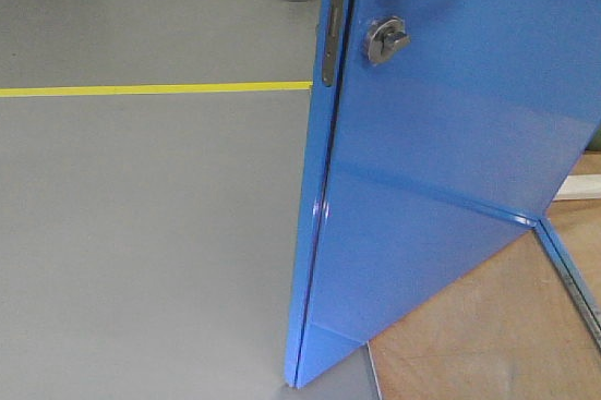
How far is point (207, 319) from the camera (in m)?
1.47
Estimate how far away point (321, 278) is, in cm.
96.3
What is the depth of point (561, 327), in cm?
140.2
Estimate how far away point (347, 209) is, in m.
0.85
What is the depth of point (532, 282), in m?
1.52
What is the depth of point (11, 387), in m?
1.36
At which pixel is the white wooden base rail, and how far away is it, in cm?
(575, 186), 169.8 cm
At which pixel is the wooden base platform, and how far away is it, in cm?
(494, 388), 132.1 cm
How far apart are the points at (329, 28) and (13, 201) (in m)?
1.47
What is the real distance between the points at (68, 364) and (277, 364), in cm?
54.8
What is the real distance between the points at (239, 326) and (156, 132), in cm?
86.2
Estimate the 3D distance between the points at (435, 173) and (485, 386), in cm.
64.8
